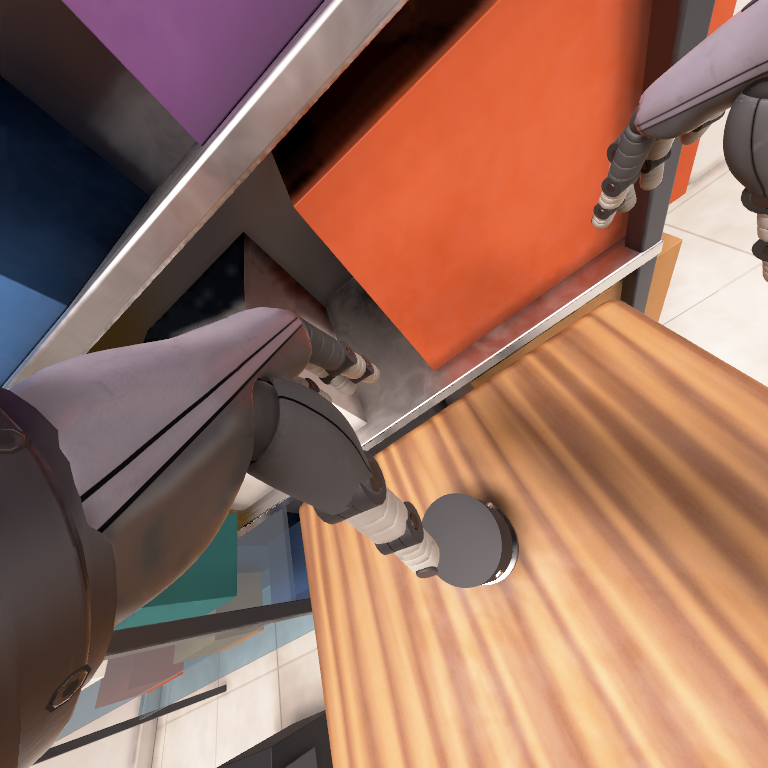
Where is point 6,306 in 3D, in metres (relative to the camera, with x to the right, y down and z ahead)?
(-0.388, -0.080, 0.293)

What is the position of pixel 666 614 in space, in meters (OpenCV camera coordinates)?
(0.219, 0.179, 0.221)

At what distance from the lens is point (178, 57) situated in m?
0.227

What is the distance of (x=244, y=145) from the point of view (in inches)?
8.80

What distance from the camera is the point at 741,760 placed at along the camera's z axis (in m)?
0.181

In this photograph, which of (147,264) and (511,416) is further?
(511,416)

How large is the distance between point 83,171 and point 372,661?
823 mm

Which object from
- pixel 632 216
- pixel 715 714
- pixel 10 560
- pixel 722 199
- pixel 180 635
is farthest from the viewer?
pixel 722 199

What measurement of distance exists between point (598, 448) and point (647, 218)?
0.374 metres

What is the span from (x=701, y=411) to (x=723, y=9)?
43.6 cm

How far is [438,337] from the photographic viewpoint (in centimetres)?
51.7

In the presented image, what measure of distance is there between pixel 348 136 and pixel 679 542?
49.2cm

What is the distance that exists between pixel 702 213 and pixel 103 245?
6.159ft

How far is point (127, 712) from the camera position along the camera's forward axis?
1420 millimetres

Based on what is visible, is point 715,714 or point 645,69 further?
point 645,69

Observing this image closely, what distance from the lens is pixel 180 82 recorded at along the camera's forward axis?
23.6 centimetres

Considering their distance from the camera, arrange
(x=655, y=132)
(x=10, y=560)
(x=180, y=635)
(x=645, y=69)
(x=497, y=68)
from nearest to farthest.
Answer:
(x=10, y=560) < (x=655, y=132) < (x=497, y=68) < (x=645, y=69) < (x=180, y=635)

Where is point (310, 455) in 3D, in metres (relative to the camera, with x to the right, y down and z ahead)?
(-0.020, 0.020, 0.078)

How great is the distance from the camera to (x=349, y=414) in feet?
1.883

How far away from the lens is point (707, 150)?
1122mm

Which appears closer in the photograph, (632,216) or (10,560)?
(10,560)

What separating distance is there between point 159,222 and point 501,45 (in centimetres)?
35.2

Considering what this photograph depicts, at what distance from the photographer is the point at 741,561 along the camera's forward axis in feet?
0.701
